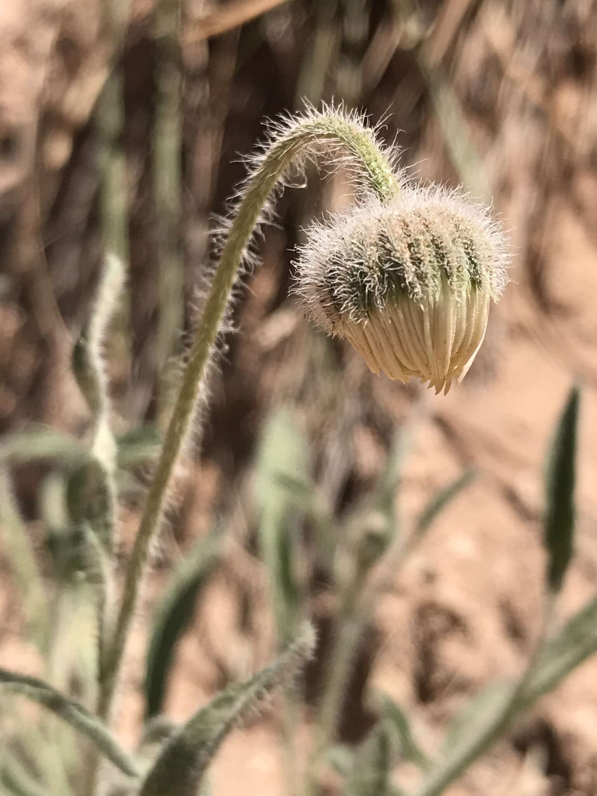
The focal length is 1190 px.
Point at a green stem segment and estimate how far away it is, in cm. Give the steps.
Pixel: (214, 311)
Edge pixels: (100, 712), (329, 110)
Span in the image = √((329 - 100)² + (712 - 110)²) = 644 px
Real span ≈ 3.8 cm
Depth = focal length × real span / span in the image = 1190 × 3.8 / 644 = 7.0 cm
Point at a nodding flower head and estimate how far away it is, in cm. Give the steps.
Pixel: (407, 281)
Edge pixels: (297, 273), (502, 289)
Span in the image = √((502 - 297)² + (289 - 273)²) = 206 px
Real span ≈ 1.2 cm
Depth = focal length × real span / span in the image = 1190 × 1.2 / 206 = 6.9 cm
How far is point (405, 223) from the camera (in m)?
0.07
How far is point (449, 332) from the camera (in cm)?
6.8
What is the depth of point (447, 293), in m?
0.07
